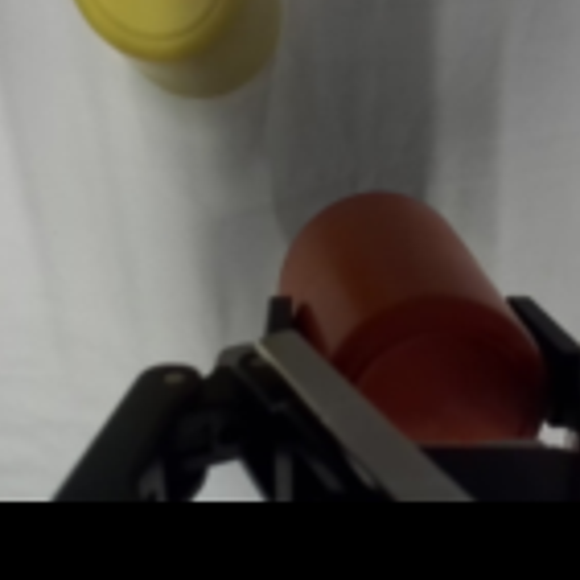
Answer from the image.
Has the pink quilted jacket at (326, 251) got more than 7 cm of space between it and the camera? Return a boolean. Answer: I can't spot any pink quilted jacket.
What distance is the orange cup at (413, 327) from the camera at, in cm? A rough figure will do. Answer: The camera is 11 cm from the orange cup at (413, 327).
